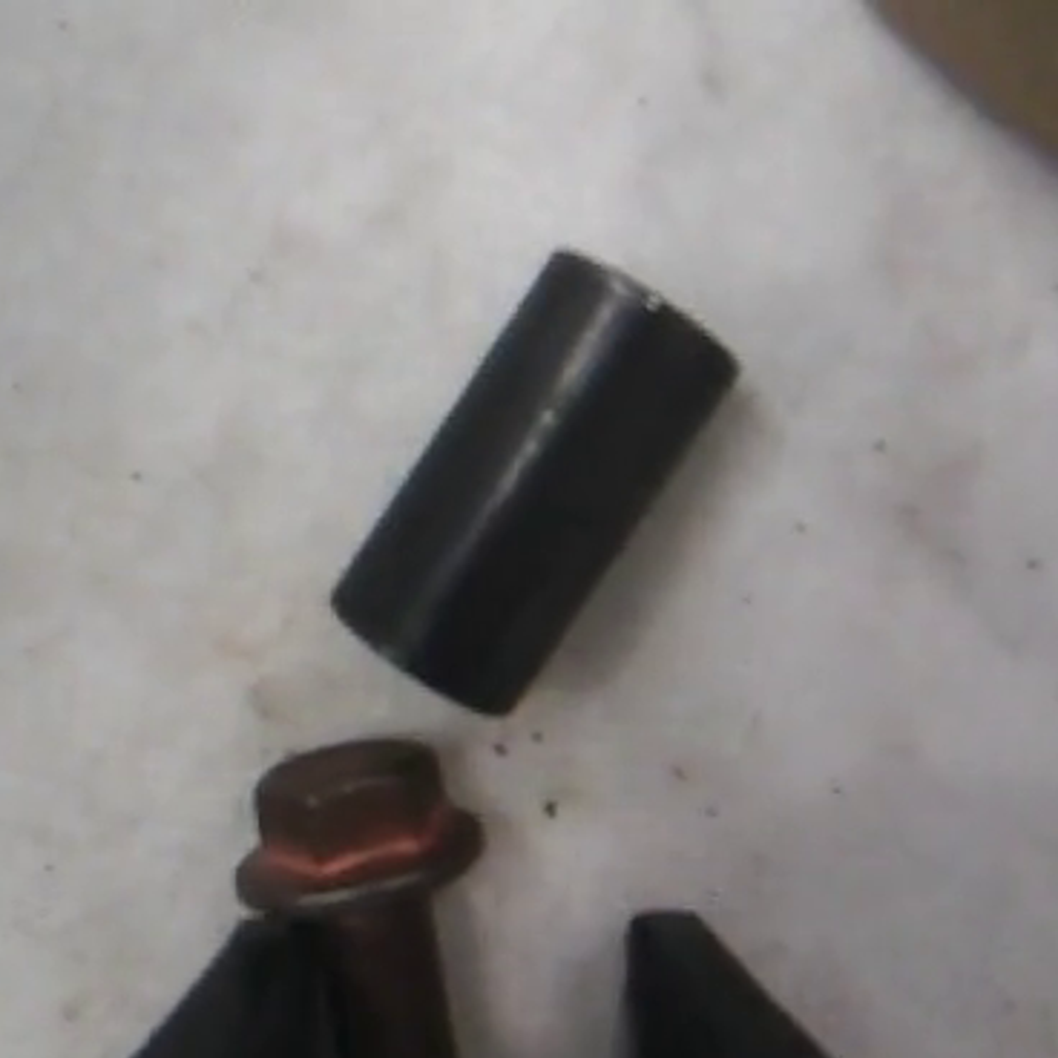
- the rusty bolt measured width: 1.7 cm
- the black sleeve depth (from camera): 10.5 cm
